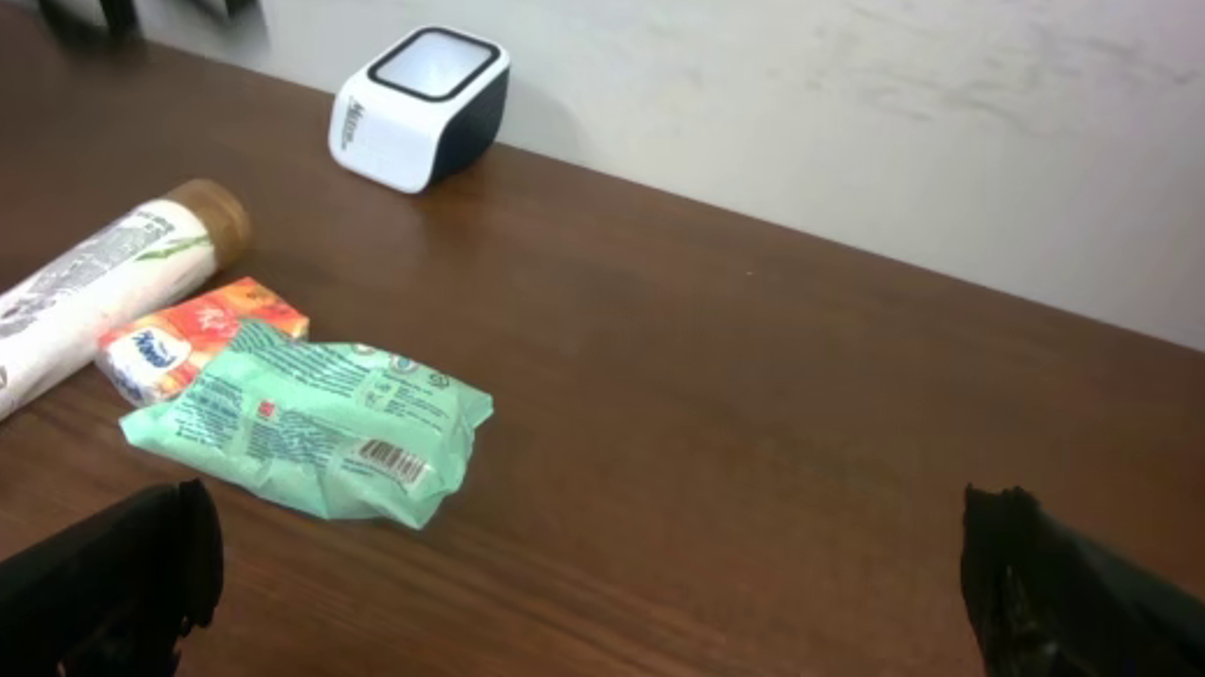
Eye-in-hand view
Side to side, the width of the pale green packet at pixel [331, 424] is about 63 millimeters.
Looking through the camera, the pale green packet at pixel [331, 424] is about 290 millimeters away.
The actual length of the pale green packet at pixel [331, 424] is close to 107 millimeters.
